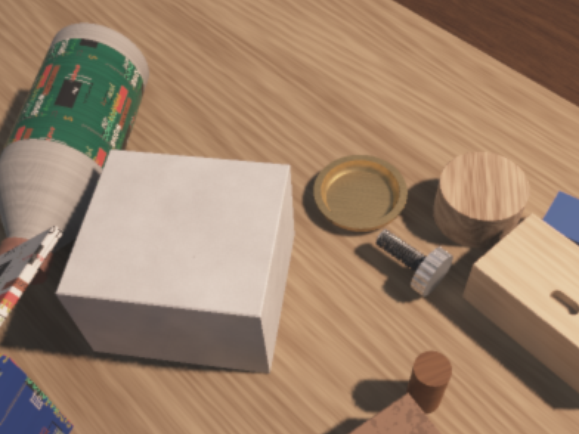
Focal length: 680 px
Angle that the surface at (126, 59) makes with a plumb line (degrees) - 35°
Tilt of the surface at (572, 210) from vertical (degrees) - 90°
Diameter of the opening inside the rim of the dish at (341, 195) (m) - 0.050 m
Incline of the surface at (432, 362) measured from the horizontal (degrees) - 0°
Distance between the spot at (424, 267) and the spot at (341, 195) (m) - 0.086 m
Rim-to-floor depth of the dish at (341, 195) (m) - 0.008 m
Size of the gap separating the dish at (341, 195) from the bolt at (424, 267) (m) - 0.008 m
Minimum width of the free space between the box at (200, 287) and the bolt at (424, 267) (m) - 0.050 m
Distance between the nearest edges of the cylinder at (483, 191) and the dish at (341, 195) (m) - 0.018 m
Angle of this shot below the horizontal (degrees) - 54°
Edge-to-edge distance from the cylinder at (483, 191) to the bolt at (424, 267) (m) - 0.020 m
